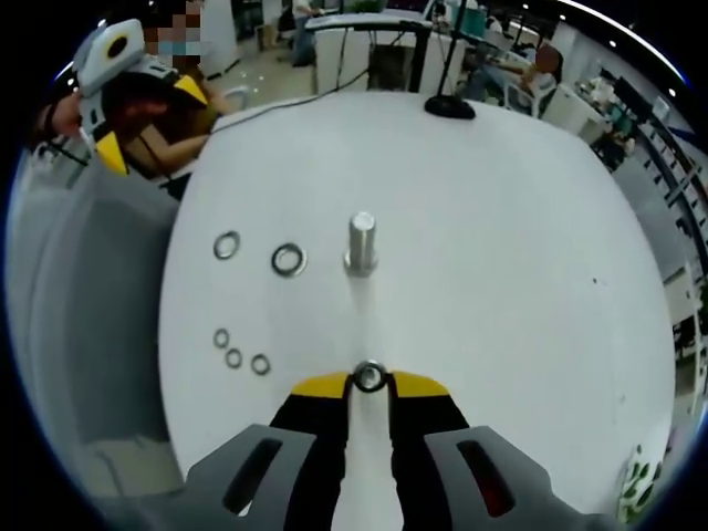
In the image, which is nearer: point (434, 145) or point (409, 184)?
point (409, 184)

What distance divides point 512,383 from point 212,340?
0.295 metres

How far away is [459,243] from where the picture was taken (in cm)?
23.9

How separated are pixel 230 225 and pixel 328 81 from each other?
216.0 centimetres

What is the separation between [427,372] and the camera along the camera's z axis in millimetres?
184

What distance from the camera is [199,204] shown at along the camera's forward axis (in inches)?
10.05

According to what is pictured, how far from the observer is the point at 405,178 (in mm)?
276

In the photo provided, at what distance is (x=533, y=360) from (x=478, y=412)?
85 mm

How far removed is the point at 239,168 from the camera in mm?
281

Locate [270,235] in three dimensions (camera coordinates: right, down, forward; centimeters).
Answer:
(-9.7, -3.9, 23.6)

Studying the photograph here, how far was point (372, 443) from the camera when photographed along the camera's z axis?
6.19 inches

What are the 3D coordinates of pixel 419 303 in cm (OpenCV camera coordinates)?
(5.3, 3.0, 21.0)

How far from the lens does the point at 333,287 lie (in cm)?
21.4

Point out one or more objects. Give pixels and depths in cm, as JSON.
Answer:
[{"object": "small washer", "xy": [371, 368], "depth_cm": 12.8}]

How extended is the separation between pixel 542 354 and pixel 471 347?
97 mm

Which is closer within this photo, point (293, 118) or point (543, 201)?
point (543, 201)

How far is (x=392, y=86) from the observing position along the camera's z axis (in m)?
1.719

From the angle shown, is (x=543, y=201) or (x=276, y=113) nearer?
(x=543, y=201)
